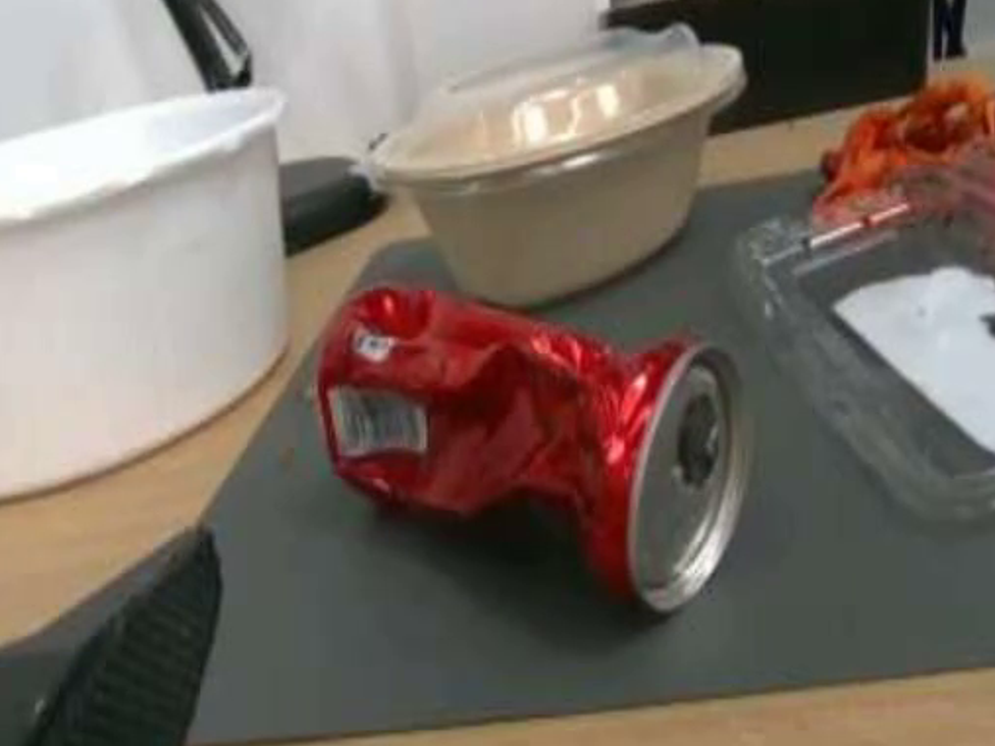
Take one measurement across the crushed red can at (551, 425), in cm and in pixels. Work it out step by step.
Real size ≈ 13.1 cm
Edges: (327, 337), (742, 500)
Apparent size = √((742 − 327)² + (500 − 337)²) = 446 px
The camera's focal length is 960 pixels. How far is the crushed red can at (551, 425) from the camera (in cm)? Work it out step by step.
Distance = focal length × real size ÷ apparent size = 960 × 13.1 ÷ 446 = 28.2 cm
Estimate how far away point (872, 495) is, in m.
0.27
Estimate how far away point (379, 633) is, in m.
0.26
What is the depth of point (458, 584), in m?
0.27
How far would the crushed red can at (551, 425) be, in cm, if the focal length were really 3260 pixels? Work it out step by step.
Distance = focal length × real size ÷ apparent size = 3260 × 13.1 ÷ 446 = 95.8 cm
